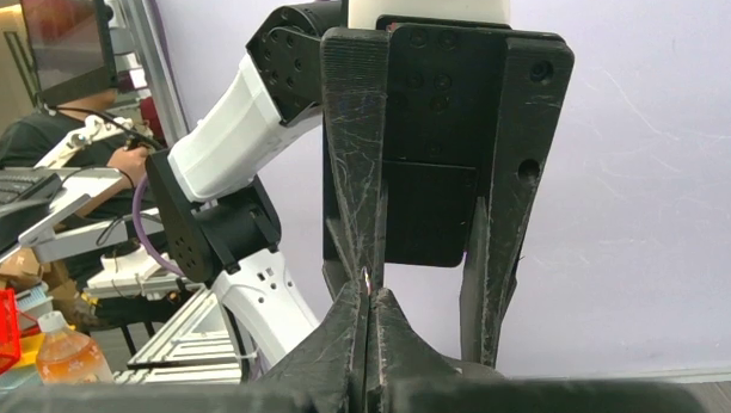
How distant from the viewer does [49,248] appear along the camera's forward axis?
701mm

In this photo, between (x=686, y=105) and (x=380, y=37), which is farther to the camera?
(x=686, y=105)

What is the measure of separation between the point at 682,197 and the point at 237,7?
24.40 inches

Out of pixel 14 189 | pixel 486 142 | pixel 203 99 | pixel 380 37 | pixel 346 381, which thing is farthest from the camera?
pixel 203 99

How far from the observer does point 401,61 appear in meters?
0.180

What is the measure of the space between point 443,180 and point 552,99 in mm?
50

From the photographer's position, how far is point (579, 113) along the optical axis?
647 mm

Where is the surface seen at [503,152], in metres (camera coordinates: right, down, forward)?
(0.046, -0.018, 0.173)

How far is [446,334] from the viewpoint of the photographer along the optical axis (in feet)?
2.561

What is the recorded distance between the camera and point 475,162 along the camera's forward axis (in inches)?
7.68

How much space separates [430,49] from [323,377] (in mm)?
129

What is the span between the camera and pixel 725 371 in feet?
2.220

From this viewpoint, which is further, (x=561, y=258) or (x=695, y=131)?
(x=561, y=258)

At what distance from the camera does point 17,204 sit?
0.536 metres

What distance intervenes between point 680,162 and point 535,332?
0.304m

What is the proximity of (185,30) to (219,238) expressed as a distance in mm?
351

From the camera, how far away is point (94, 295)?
133.6 cm

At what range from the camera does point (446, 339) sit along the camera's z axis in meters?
0.784

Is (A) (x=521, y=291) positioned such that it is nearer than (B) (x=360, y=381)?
No

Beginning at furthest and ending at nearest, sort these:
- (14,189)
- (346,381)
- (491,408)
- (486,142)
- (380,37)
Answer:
1. (14,189)
2. (486,142)
3. (380,37)
4. (346,381)
5. (491,408)

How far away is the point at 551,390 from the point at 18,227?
1.976ft

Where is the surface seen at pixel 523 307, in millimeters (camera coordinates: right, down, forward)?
(233, 149, 746)

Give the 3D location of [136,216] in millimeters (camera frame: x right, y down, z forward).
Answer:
(-233, 11, 532)
